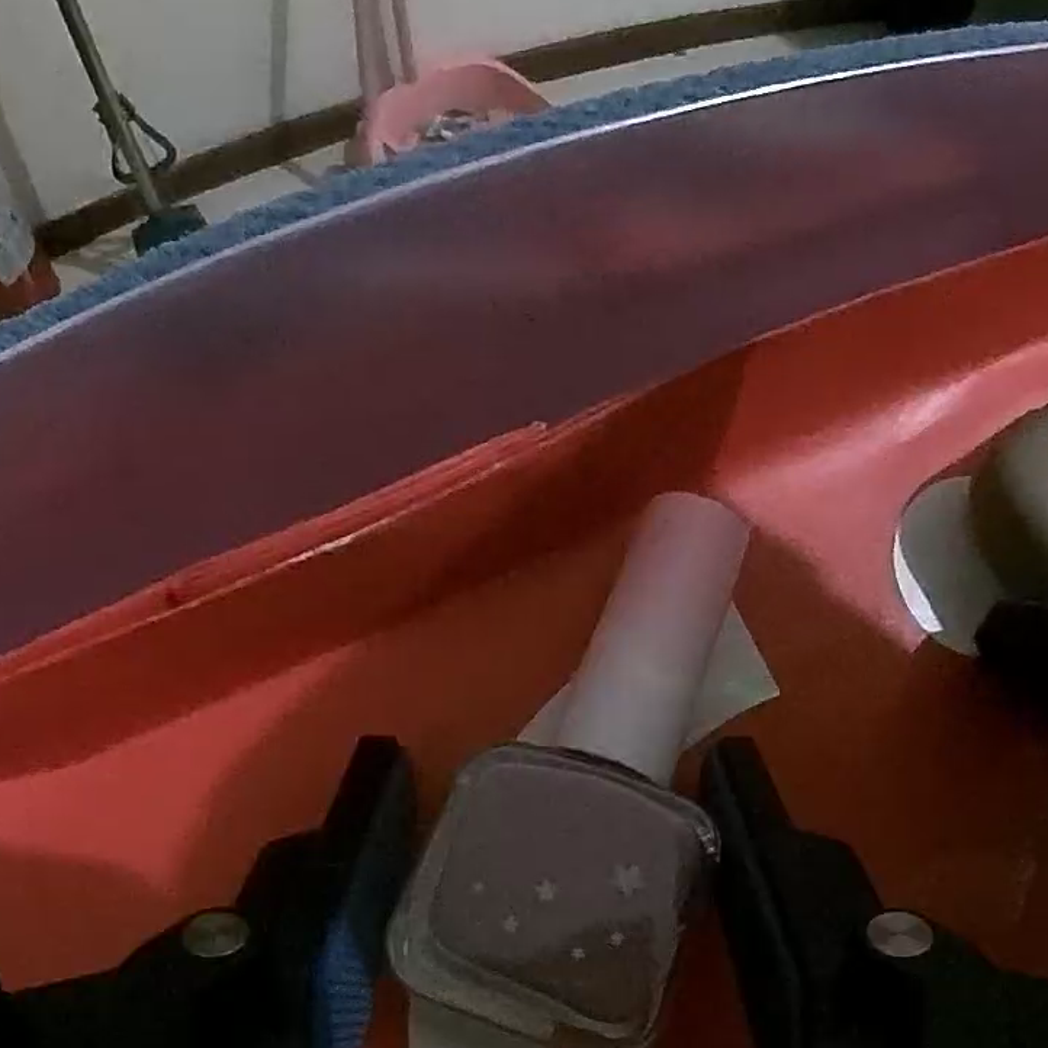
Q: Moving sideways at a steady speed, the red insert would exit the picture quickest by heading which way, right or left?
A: left
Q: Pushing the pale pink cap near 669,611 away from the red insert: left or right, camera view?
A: right
